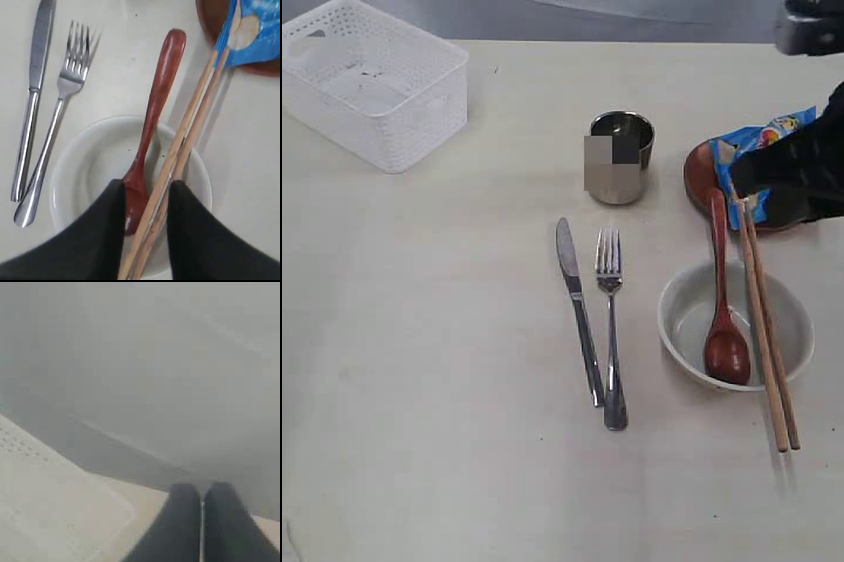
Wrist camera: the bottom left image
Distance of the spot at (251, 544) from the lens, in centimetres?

8.8

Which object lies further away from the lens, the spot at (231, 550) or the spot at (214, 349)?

spot at (214, 349)

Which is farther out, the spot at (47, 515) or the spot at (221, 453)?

spot at (221, 453)

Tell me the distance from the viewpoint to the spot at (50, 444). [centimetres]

108.9

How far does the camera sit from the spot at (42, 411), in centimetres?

104.1

